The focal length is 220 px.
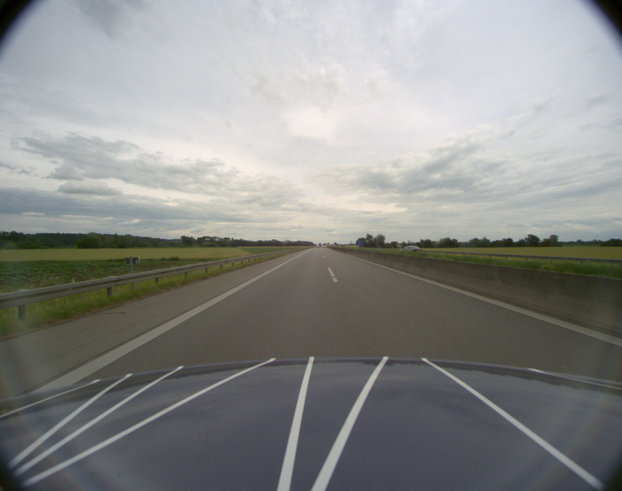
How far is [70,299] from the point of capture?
5406 millimetres

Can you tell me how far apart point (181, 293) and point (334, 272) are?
25.9 feet

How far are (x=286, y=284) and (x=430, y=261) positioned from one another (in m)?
6.37

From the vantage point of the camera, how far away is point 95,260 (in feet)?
161

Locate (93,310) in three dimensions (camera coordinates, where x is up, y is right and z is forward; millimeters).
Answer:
(-1672, -5837, 5838)

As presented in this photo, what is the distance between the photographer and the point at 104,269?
107 ft

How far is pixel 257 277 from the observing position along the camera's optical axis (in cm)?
1199

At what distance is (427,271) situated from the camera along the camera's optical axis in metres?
9.65

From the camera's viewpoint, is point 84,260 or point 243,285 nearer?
point 243,285

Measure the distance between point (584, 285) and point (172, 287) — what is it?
1176 centimetres

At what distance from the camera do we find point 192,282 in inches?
396

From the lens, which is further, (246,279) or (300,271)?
(300,271)

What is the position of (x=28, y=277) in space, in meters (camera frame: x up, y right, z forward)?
(-3.50, -33.15, 25.57)

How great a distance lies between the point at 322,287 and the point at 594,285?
22.2 ft

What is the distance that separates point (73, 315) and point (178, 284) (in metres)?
4.00

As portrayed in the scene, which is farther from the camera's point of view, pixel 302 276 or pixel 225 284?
pixel 302 276

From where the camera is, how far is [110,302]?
6.39 m

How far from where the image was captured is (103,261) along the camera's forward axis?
46187 millimetres

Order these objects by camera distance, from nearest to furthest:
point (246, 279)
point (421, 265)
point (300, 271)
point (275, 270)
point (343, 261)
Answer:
point (421, 265) < point (246, 279) < point (300, 271) < point (275, 270) < point (343, 261)

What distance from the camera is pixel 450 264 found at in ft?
26.7

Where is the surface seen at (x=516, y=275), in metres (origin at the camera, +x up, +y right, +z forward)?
(-0.69, 5.11, 5.46)

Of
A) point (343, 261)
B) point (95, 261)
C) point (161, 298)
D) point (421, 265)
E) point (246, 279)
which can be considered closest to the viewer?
point (161, 298)

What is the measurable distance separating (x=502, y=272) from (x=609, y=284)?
5.88 ft
